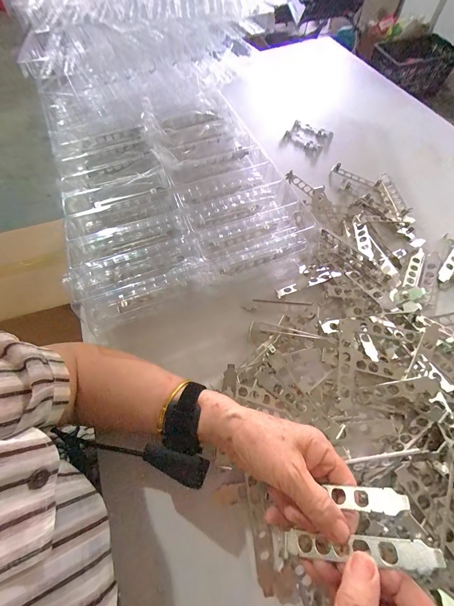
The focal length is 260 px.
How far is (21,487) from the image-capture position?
189 millimetres

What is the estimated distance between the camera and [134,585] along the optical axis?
281 mm

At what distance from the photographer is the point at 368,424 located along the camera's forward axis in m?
0.338

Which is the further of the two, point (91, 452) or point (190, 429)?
point (91, 452)

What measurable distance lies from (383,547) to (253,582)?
161 mm

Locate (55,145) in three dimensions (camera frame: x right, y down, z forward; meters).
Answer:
(-0.298, -0.274, 0.455)

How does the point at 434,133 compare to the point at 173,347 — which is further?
the point at 434,133

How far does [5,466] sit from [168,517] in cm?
20.2

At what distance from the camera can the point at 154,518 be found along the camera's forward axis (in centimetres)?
30.5

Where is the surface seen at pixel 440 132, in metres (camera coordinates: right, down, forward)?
(0.563, -0.447, 0.688)

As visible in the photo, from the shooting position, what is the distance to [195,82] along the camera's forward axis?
2.259 ft

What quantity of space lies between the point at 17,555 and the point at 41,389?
0.376 feet

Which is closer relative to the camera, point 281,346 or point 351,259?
point 281,346

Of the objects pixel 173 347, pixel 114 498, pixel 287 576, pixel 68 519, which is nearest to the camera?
pixel 68 519

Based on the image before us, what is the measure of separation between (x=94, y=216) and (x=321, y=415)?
0.443 m

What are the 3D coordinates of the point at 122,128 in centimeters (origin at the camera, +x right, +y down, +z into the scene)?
(-20.3, -33.7, 50.6)

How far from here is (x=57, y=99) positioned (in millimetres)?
683

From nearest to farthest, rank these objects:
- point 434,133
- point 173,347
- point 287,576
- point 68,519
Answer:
point 68,519 < point 287,576 < point 173,347 < point 434,133

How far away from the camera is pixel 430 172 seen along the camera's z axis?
590mm

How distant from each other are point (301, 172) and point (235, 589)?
0.700m

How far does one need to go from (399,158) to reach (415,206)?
0.561 ft

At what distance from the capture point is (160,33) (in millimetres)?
576

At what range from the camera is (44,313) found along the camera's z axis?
763 mm
